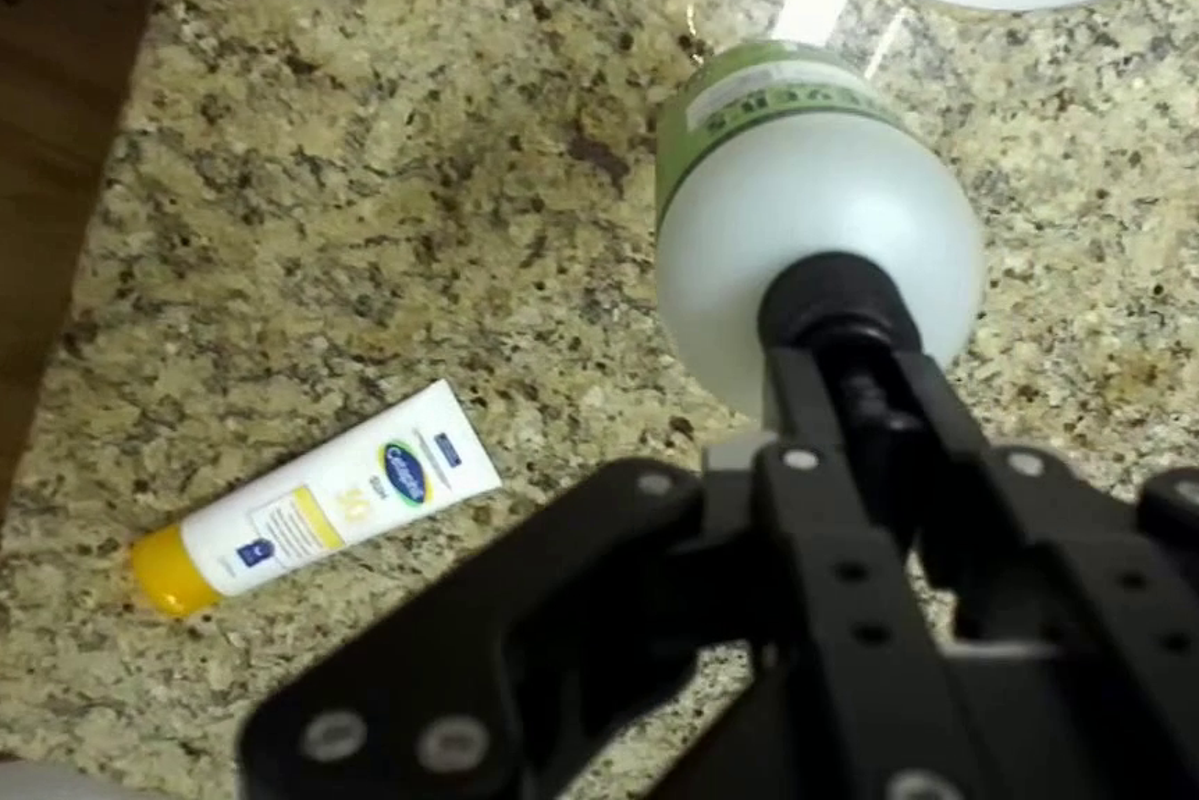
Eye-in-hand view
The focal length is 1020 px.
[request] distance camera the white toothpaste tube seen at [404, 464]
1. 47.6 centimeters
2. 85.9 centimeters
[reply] 1.
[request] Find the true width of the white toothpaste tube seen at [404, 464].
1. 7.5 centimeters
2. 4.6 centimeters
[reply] 2.
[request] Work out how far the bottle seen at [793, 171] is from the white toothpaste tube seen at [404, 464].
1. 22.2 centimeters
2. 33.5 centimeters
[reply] 2.
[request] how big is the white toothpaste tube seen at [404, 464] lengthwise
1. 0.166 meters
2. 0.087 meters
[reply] 1.
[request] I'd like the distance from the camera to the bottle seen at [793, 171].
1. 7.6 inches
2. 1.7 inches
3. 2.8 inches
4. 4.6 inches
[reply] 1.
